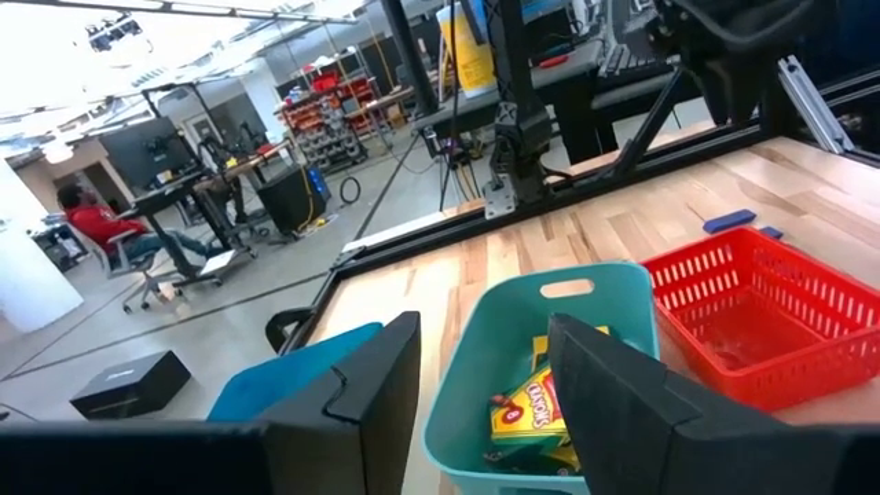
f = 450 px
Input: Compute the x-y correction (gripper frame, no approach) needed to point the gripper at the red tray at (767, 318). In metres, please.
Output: Right 0.248 metres / down 0.116 metres
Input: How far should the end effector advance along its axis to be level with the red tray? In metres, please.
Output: 0.217 metres
